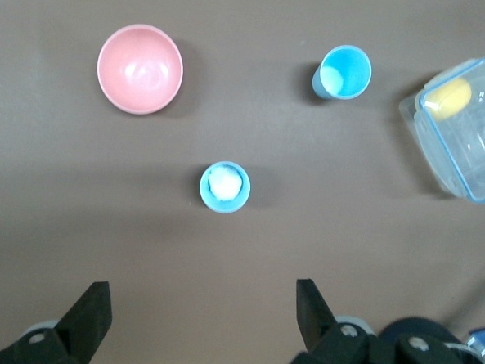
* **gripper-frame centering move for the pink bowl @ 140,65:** left: 12.7 cm, up: 18.8 cm
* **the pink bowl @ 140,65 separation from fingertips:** 44.7 cm
